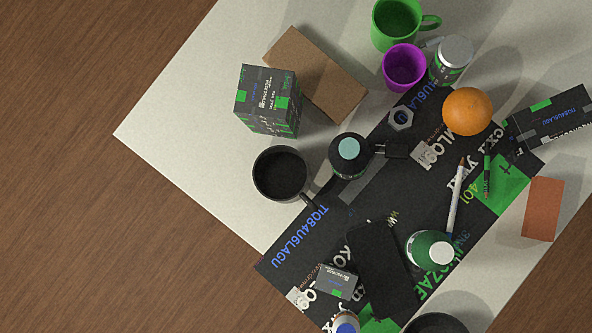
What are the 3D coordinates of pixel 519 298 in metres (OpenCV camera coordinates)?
(0.620, 0.366, 1.775)

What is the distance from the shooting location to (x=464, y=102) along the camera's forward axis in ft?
3.31

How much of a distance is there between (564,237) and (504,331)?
31.0 cm

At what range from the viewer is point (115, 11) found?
196.1cm

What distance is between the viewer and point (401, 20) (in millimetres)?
1100

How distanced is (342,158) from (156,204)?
1086mm

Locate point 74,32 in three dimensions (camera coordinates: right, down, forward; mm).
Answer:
(-683, -415, 1965)

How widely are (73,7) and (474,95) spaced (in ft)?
4.66

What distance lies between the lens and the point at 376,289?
1054 millimetres

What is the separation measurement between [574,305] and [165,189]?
3.941 feet

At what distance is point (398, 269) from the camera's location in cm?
105.4

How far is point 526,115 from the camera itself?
99.8 centimetres

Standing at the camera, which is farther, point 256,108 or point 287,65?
point 287,65

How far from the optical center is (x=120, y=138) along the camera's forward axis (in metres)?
1.13

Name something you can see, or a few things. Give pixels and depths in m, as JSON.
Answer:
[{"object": "plug", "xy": [432, 41], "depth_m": 1.086}, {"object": "can", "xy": [450, 60], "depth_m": 0.955}, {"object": "mug", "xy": [398, 20], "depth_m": 1.100}, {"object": "bottle", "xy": [429, 250], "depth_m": 0.851}]

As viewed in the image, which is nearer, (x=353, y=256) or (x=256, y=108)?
(x=256, y=108)

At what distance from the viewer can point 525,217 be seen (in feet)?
3.43

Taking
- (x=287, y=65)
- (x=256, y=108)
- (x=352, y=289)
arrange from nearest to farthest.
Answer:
(x=256, y=108)
(x=352, y=289)
(x=287, y=65)
